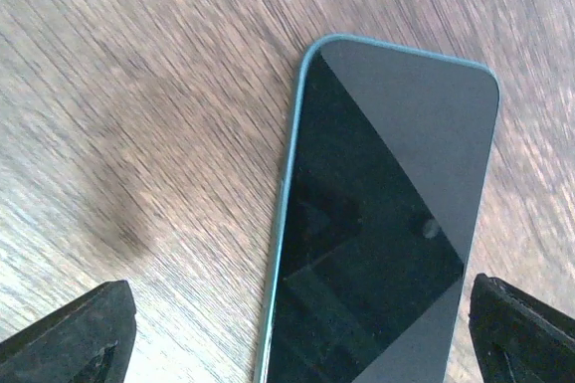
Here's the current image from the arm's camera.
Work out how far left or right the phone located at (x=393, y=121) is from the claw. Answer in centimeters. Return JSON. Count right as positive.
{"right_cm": 2.8}
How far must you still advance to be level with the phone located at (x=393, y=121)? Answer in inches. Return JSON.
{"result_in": 1.6}
